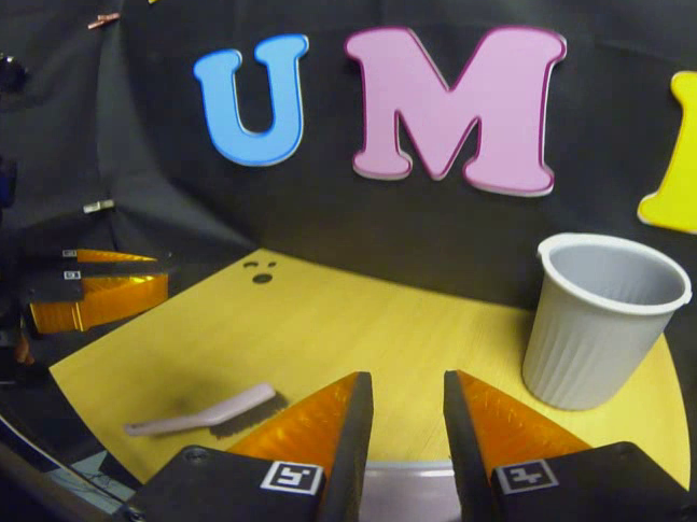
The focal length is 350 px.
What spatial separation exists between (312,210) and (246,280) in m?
0.288

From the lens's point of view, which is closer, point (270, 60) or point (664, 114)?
point (664, 114)

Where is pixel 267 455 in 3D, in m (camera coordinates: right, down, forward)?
(-0.028, 0.070, 0.091)

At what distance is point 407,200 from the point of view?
0.639 metres

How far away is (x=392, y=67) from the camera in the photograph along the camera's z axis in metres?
0.491

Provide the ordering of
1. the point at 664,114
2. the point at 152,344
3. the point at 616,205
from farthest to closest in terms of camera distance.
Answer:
the point at 152,344, the point at 616,205, the point at 664,114

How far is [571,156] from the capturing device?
43.6 cm

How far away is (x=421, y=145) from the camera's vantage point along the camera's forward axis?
0.557m

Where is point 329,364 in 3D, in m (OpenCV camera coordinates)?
(-0.039, 0.208, 0.590)

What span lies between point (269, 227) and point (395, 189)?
15.28 inches

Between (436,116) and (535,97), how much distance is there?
0.557 feet

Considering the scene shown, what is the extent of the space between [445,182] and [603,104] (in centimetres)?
31.7

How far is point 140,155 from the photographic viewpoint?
0.787 meters

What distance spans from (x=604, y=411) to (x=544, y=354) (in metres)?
0.179

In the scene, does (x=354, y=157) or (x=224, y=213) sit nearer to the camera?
(x=354, y=157)

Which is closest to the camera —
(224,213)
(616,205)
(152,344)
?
(616,205)

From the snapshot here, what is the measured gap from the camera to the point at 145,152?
0.785m

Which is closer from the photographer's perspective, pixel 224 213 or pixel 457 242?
pixel 457 242

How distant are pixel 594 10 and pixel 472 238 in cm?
51.5

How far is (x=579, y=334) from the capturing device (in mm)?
346

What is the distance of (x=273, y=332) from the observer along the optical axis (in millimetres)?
683

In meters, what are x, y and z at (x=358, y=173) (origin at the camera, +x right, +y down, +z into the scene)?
(0.016, -0.195, 0.663)

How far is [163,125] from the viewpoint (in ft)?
2.431
